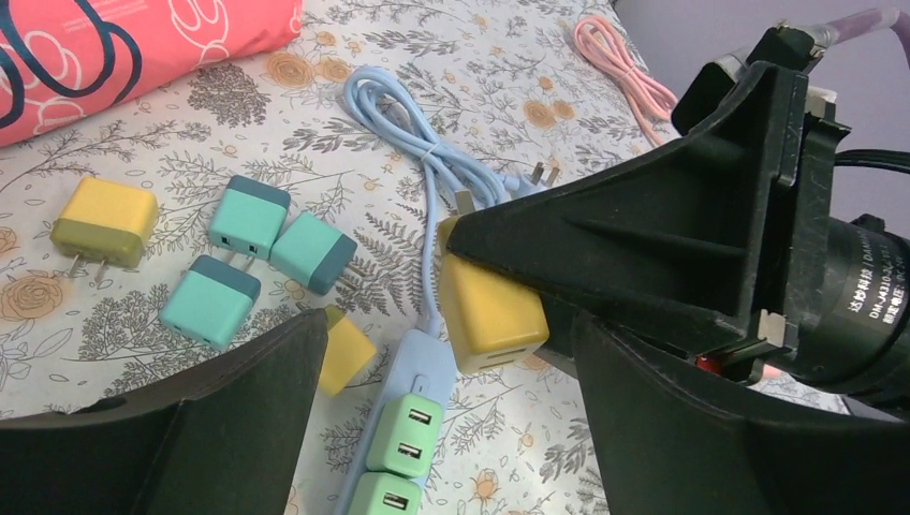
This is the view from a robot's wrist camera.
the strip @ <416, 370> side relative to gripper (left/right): left
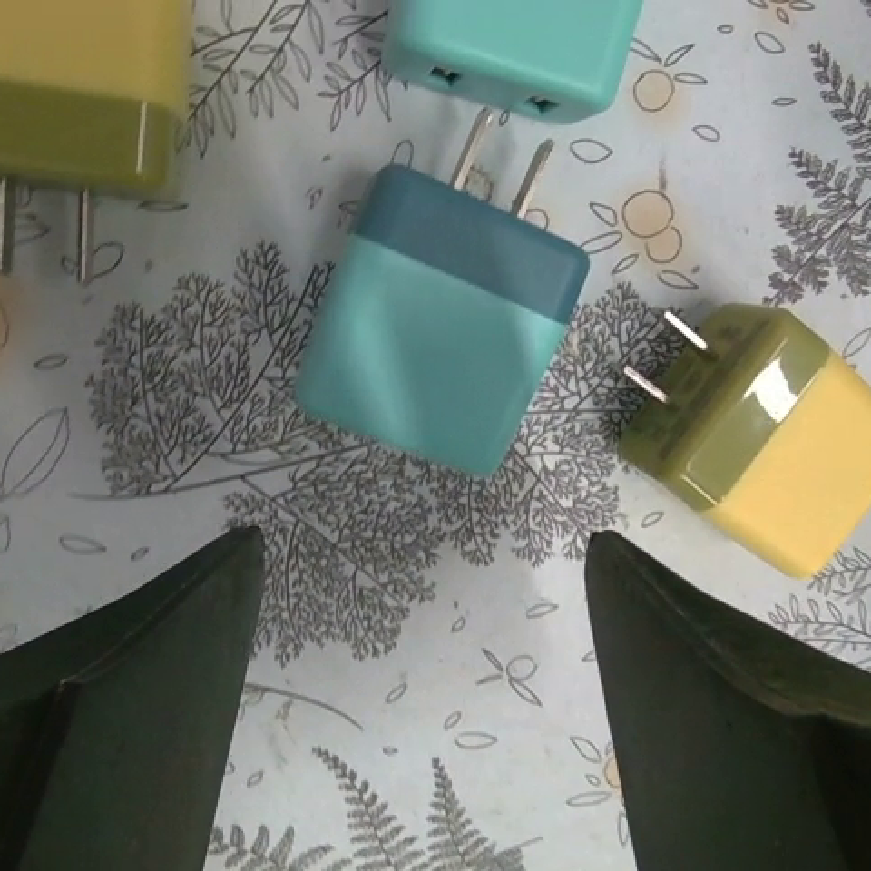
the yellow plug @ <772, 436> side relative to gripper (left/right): right
